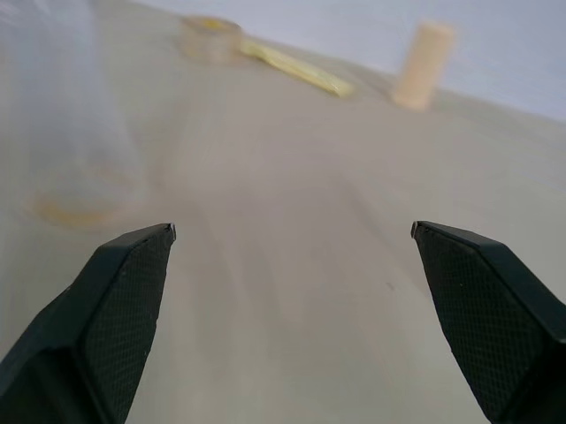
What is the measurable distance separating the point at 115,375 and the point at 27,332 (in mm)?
17

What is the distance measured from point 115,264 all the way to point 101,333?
14mm

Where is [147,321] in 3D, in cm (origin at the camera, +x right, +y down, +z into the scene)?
(-3.0, 2.5, 8.0)

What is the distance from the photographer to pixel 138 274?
7.6cm

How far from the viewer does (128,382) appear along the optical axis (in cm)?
7.0

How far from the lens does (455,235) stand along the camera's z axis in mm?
84

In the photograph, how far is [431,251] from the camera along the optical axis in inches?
3.69

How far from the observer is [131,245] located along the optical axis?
7.7cm

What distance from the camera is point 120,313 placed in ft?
0.220

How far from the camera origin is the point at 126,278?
7.0 cm

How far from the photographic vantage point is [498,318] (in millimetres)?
67

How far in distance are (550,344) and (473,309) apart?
0.018 meters

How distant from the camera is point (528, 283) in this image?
65 mm

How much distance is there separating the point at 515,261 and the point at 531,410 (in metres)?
0.027

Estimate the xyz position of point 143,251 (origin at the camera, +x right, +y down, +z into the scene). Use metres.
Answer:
(-0.031, 0.009, 0.080)

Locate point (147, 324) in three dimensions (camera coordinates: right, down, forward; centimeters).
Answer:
(-3.0, 2.6, 8.0)
